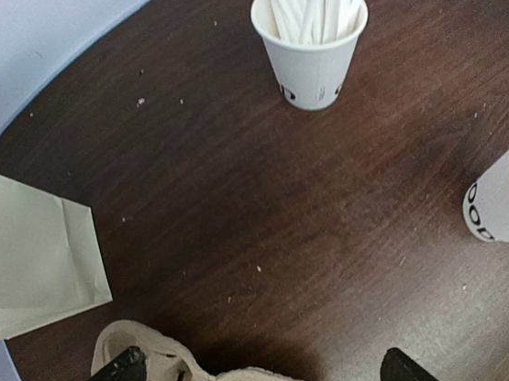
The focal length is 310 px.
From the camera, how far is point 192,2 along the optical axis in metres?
0.382

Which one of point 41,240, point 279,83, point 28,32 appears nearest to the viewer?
point 41,240

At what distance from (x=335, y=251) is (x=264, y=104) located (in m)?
0.163

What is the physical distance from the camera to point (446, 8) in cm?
31.4

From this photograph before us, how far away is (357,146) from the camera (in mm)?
285

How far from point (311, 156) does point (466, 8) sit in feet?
1.085

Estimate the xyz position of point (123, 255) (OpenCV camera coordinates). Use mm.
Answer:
(-137, 67, 296)

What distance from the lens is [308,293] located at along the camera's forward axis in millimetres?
257

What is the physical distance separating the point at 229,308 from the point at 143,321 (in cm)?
9.2

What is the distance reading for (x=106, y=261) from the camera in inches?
11.73

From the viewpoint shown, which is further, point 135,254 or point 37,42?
point 37,42

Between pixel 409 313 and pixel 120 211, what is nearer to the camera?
pixel 409 313

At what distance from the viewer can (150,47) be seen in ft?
1.210

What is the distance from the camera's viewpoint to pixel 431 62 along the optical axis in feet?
0.969

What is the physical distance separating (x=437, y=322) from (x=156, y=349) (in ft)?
0.816

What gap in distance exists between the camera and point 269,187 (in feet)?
0.945

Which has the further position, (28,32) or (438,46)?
(28,32)

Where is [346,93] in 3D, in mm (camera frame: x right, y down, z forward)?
(95, -101, 301)

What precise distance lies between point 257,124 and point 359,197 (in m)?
0.124

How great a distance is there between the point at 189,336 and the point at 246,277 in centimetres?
8.1

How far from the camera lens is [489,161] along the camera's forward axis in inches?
10.06

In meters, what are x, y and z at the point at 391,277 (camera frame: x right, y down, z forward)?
(0.121, 0.076, 0.247)

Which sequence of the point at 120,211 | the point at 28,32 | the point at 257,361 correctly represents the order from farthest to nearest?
the point at 28,32
the point at 120,211
the point at 257,361
